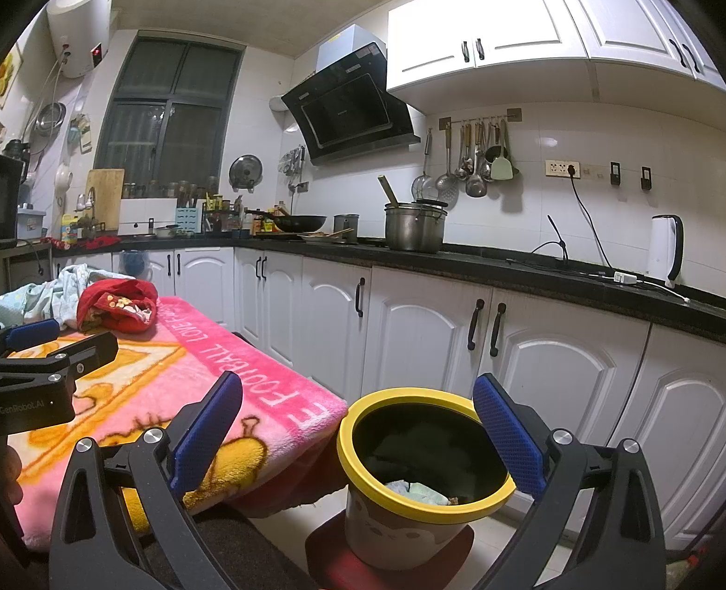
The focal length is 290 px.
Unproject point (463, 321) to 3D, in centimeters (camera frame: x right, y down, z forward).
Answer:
(24.9, 6.4, 67.6)

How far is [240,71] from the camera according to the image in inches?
72.51

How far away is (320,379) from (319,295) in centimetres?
35.7

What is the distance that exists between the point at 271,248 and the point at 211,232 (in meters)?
0.986

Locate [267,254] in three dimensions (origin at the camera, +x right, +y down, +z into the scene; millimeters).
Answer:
(-487, -206, 1401)

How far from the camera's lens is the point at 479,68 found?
748 mm

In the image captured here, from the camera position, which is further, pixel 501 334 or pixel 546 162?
pixel 546 162

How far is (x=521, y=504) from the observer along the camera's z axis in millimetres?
537

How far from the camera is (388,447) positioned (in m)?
0.472

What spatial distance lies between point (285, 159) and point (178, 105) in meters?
1.161

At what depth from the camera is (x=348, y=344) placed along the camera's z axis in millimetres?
995

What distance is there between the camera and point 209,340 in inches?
20.41

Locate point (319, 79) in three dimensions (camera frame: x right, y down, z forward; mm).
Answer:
(-247, -1254, 1307)

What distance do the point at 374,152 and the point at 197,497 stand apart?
5.680 ft

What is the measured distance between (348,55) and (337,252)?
107.7cm

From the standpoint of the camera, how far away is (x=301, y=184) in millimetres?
2109

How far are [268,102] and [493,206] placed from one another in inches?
88.60

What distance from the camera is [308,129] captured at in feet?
5.589

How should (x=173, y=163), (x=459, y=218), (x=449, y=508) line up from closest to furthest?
1. (x=449, y=508)
2. (x=459, y=218)
3. (x=173, y=163)

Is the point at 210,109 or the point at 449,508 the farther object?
the point at 210,109

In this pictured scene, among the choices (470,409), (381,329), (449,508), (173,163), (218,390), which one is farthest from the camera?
(173,163)

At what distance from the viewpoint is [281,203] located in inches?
83.58

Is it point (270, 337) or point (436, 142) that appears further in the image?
point (270, 337)
